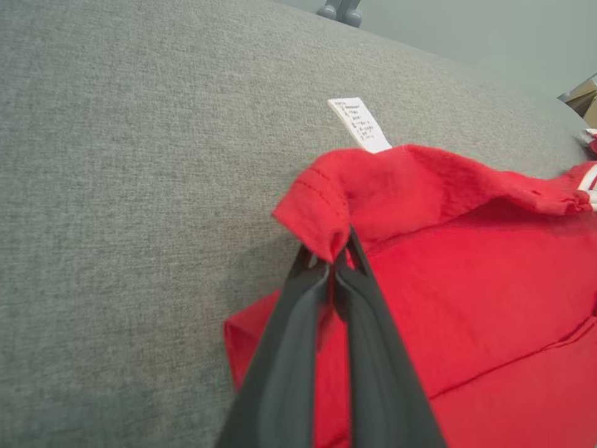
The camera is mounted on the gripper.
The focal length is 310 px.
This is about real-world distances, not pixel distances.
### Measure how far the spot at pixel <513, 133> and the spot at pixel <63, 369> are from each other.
386 millimeters

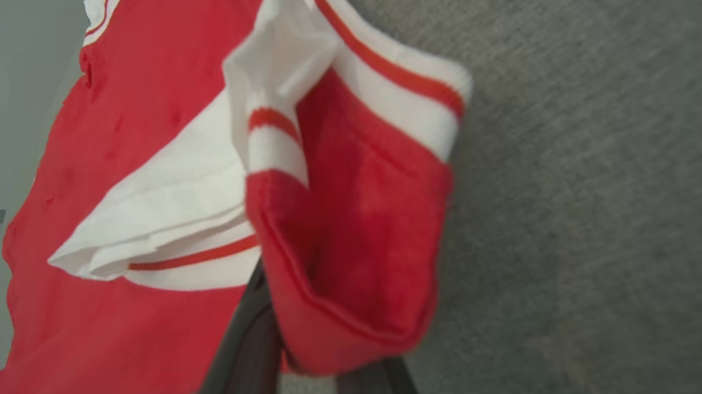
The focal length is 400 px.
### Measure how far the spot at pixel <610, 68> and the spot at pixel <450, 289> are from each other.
57 millimeters

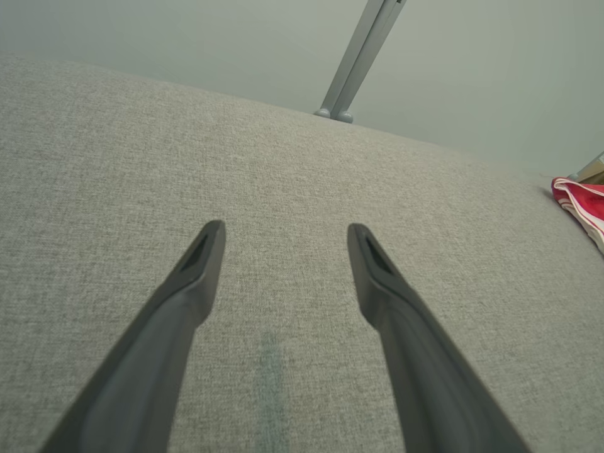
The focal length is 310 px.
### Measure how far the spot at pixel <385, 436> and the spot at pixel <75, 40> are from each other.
579 millimeters

